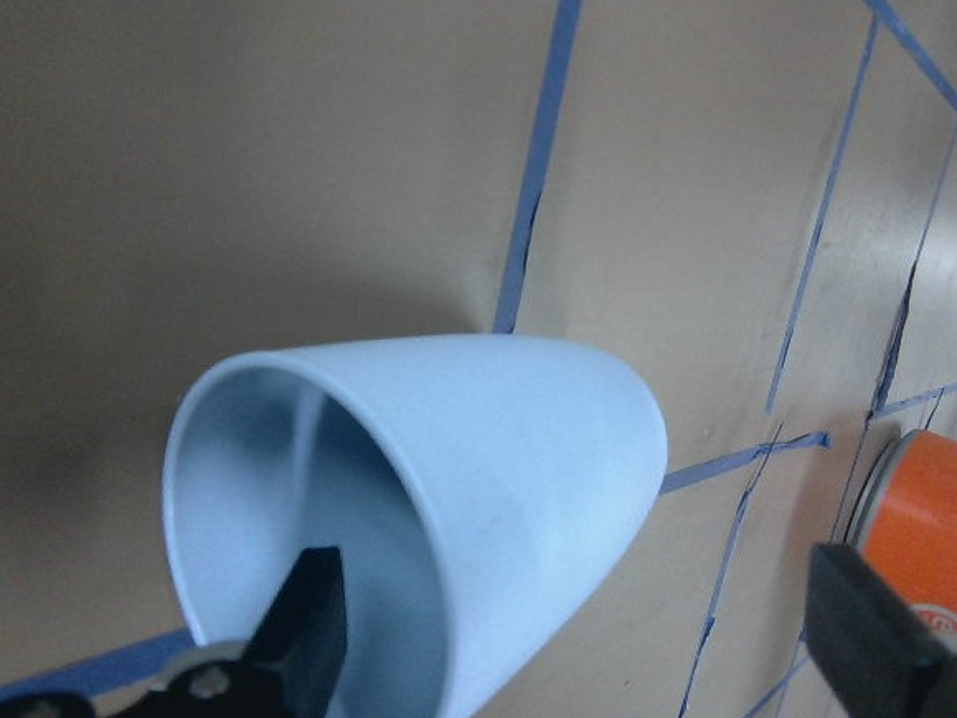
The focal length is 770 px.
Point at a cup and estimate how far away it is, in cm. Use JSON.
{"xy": [480, 472], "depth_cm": 13.1}
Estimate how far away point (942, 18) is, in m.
0.466
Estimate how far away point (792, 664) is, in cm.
66.2
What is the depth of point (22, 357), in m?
0.134
